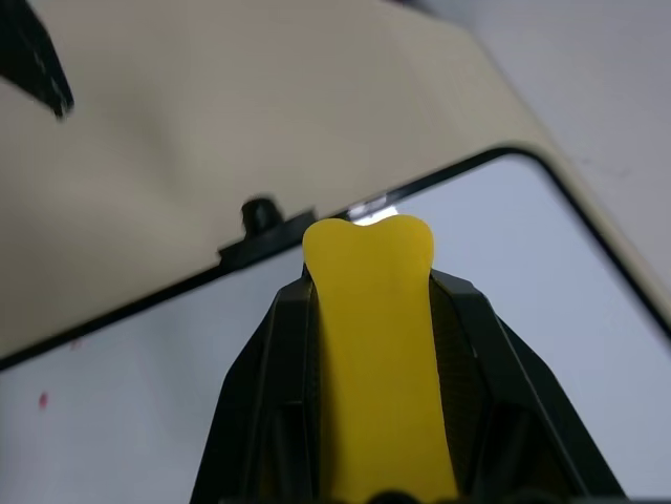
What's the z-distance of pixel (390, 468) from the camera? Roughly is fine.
About 3 in.

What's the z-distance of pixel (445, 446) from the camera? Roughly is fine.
About 3 in.

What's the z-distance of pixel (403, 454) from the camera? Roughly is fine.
About 3 in.

